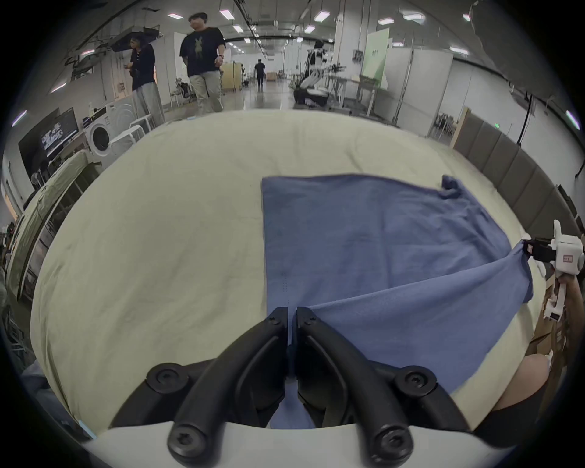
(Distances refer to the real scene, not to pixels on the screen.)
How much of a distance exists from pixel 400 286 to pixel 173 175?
43.0 cm

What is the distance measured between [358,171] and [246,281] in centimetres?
29.5

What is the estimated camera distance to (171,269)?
0.548 ft

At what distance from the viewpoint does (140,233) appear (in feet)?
0.645

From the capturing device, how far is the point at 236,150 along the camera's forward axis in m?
0.363

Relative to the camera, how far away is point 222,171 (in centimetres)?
29.8

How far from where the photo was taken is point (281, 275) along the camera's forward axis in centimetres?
17.0

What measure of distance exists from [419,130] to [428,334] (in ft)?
10.726

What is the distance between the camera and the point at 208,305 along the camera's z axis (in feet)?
0.480

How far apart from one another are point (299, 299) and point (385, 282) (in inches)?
3.88

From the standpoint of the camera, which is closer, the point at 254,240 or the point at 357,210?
the point at 254,240

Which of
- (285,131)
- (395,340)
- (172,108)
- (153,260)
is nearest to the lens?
(395,340)

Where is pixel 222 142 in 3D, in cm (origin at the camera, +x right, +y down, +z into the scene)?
(-18.6, -24.5, 39.6)

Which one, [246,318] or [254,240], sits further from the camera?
[254,240]

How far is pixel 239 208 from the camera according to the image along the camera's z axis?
0.234 meters

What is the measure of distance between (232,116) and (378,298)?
794 millimetres

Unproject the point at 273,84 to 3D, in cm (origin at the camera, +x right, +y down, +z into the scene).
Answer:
(-71.7, -564.2, 485.3)

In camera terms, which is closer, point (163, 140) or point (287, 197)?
point (287, 197)

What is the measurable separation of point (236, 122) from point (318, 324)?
0.671 meters

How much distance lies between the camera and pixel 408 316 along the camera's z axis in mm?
131

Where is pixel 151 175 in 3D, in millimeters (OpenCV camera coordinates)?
(-329, -137, 300)

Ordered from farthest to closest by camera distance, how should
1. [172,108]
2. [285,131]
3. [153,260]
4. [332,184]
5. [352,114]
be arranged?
1. [172,108]
2. [352,114]
3. [285,131]
4. [332,184]
5. [153,260]

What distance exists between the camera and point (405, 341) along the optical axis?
4.74 inches
